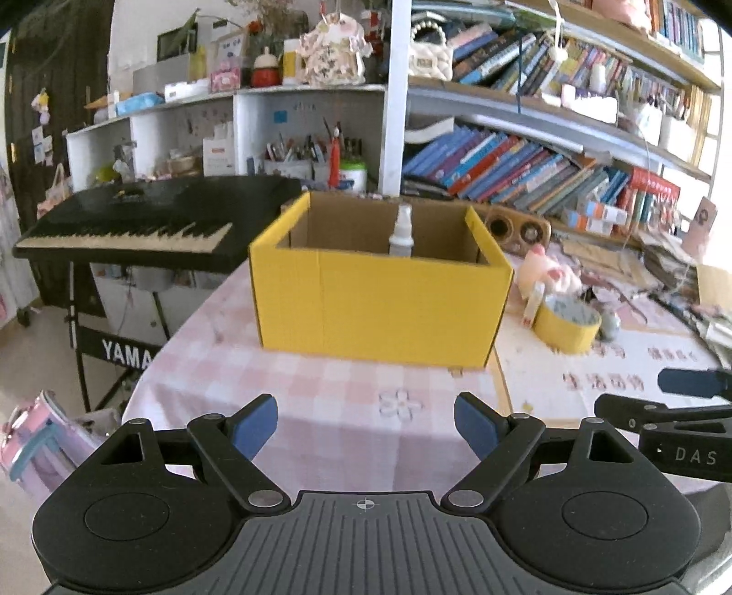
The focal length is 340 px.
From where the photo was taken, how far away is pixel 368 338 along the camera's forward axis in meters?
0.331

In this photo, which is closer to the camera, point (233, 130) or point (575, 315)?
point (575, 315)

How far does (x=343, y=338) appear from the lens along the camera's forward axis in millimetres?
335

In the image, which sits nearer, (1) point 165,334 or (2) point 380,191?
(2) point 380,191

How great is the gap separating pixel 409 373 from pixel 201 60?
1183mm

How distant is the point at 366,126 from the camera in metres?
0.899

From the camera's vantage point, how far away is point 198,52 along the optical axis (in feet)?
2.583

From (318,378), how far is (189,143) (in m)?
1.118

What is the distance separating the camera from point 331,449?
297mm

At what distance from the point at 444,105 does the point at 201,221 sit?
2.338 ft

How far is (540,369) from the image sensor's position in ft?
1.148

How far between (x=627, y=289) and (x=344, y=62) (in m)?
0.756

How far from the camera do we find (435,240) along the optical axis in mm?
481

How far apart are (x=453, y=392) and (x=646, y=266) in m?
0.770

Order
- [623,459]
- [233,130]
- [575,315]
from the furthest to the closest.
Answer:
[233,130]
[575,315]
[623,459]

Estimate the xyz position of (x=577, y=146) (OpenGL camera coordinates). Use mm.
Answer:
(524, 425, -661)

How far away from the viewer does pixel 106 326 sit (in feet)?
4.313

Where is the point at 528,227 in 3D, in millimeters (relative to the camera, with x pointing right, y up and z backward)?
(305, 168, -583)

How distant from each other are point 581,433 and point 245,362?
1.036 ft

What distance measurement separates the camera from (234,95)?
0.698 metres

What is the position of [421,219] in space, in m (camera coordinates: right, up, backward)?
(0.075, 0.137, -0.468)

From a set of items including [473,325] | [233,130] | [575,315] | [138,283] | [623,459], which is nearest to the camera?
[623,459]

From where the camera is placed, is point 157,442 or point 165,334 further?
point 165,334
